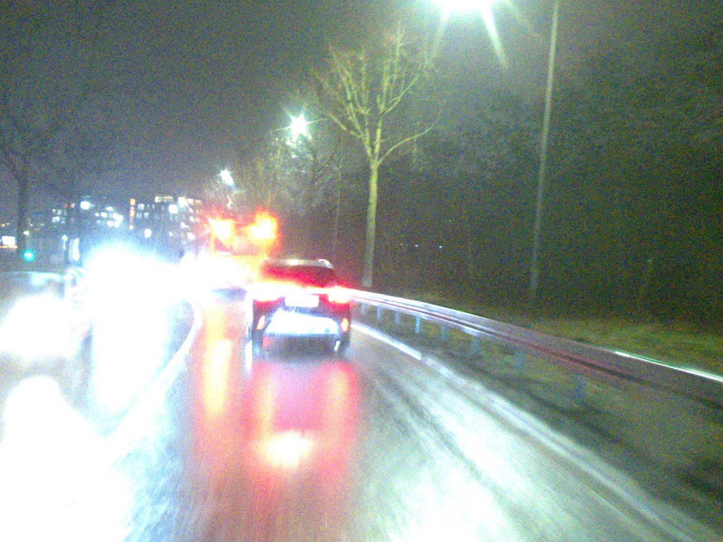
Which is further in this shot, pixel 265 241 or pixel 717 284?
pixel 265 241

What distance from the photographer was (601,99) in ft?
132

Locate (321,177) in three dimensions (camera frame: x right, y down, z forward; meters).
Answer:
(-1.92, -4.23, 36.98)

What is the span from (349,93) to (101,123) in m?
8.21

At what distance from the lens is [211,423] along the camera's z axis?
7504 mm

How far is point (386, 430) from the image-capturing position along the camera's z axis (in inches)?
287

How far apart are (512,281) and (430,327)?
25.4 m

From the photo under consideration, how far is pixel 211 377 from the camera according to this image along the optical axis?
34.6 ft

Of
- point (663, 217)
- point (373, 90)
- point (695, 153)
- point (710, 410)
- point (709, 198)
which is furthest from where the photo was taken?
point (663, 217)

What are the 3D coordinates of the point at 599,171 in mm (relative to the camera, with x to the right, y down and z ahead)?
(10024, -3993, 33252)

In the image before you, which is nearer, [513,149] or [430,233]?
[430,233]

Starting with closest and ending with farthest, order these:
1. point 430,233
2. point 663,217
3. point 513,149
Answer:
point 663,217
point 430,233
point 513,149

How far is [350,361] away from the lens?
12497mm

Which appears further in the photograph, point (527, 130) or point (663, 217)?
point (527, 130)

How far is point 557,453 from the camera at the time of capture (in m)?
6.53

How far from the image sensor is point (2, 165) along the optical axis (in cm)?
2200

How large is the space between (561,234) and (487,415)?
2379cm

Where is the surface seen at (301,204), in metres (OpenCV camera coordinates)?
(-2.85, -3.02, 37.09)

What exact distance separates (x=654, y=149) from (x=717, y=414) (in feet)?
89.2

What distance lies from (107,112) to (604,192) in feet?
61.4

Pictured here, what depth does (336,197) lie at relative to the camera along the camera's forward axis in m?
39.0

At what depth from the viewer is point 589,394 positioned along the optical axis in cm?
905

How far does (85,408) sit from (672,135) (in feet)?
91.5
